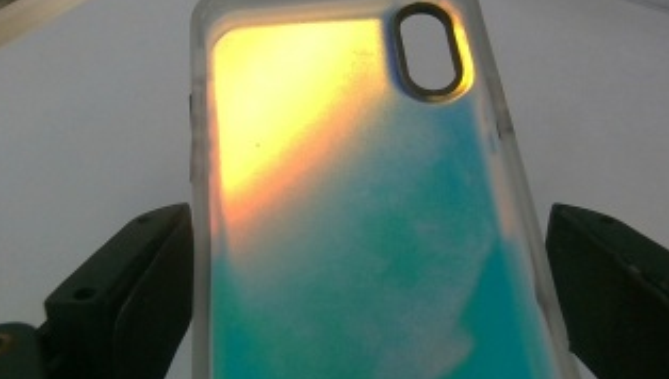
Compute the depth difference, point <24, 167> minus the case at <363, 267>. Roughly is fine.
149 mm
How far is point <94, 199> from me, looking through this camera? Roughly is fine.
215 mm
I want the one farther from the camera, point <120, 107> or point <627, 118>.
point <120, 107>
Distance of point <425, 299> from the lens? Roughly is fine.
82 mm
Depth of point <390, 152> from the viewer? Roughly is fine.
93 mm
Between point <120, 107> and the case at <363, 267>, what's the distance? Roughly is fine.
214 mm
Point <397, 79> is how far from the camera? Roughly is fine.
100 mm
